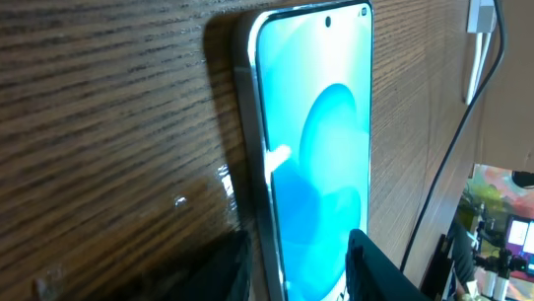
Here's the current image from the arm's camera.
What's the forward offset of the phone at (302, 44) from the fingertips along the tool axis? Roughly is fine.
2 centimeters.

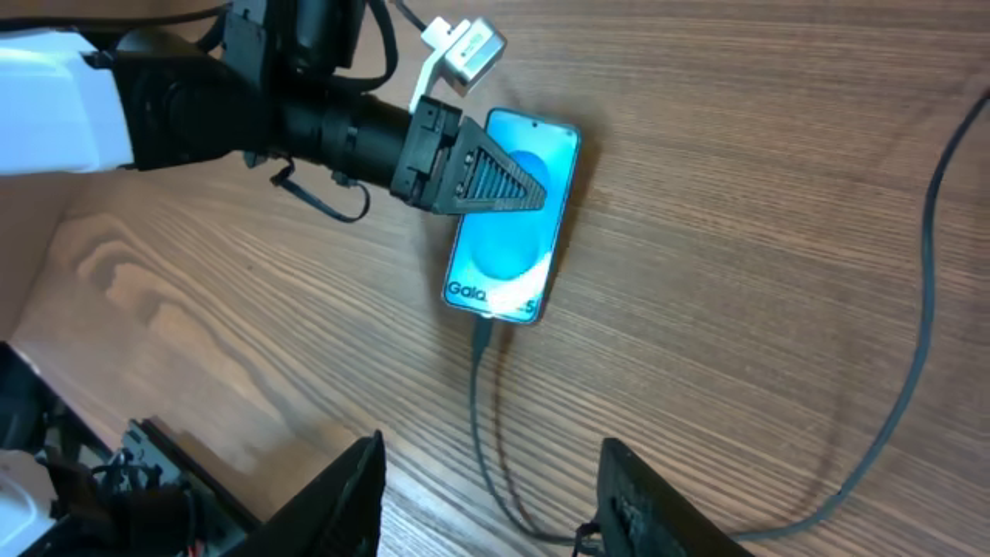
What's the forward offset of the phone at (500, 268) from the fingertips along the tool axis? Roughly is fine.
25 centimeters.

